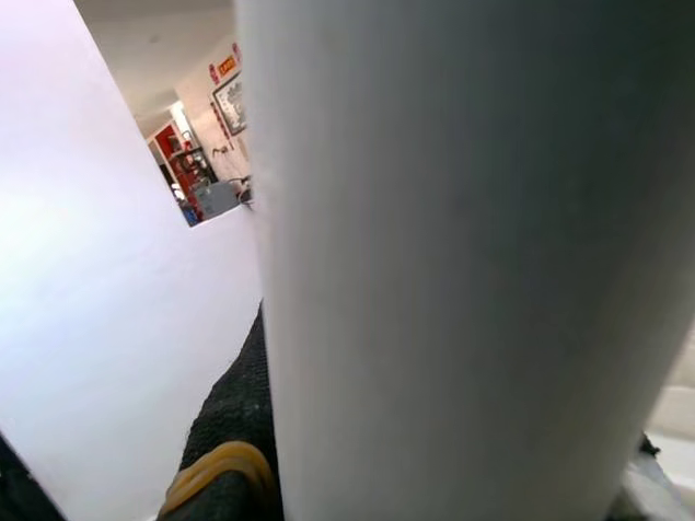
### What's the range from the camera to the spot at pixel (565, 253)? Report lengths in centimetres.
5.3

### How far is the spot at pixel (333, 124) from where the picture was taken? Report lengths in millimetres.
53

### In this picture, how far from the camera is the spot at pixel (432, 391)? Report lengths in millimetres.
62

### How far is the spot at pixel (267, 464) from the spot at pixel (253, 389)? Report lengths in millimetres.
12

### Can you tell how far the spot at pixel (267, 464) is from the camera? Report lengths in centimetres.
7.0

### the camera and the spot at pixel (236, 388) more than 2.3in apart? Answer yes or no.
yes

